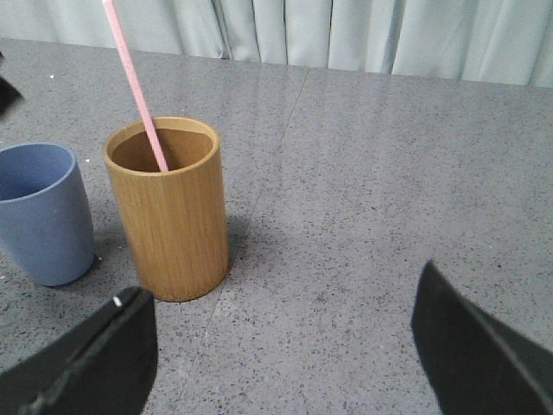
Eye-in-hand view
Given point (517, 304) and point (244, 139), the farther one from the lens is point (244, 139).
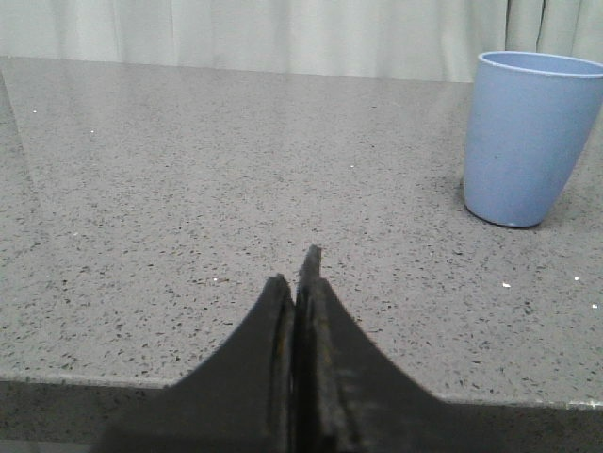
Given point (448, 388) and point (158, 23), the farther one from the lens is point (158, 23).
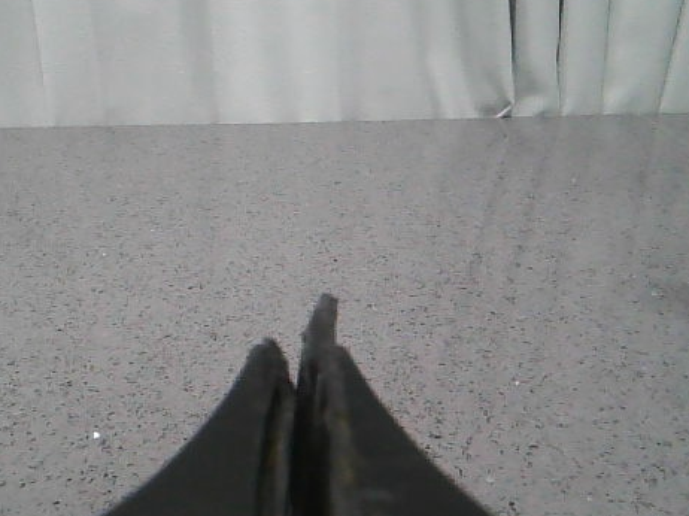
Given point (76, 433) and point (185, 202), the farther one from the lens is point (185, 202).
